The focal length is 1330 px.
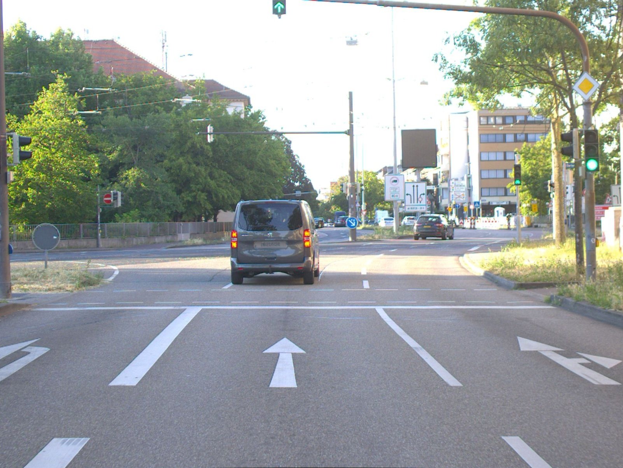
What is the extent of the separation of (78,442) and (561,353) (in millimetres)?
7371

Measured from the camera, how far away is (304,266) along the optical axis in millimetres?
28781

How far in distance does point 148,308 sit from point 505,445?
13.8 metres

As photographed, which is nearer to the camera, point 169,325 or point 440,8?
point 169,325

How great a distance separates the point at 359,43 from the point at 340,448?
38.3 m

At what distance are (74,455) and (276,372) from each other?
4.88 m

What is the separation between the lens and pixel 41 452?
885 cm

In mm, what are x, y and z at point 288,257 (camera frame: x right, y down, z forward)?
(-502, 507, 28753)

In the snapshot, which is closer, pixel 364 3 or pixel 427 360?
pixel 427 360

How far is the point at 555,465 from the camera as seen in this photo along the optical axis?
843 centimetres

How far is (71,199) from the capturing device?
73103mm

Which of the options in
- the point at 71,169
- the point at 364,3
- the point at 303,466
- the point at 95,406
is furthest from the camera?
the point at 71,169

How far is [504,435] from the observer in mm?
9471

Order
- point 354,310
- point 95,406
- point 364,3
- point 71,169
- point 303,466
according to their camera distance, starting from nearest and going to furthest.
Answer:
1. point 303,466
2. point 95,406
3. point 354,310
4. point 364,3
5. point 71,169

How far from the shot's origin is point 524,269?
32686mm

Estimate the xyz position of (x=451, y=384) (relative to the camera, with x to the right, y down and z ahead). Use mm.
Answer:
(1306, 1391, 12442)

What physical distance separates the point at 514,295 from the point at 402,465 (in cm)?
1867

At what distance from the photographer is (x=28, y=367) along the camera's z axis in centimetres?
1374

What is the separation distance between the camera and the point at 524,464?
331 inches

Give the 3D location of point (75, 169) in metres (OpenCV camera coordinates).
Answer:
(-13.23, -3.58, 74.84)

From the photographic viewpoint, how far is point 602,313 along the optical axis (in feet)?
67.5

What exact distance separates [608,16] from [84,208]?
164ft

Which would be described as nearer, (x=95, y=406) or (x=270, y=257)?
(x=95, y=406)
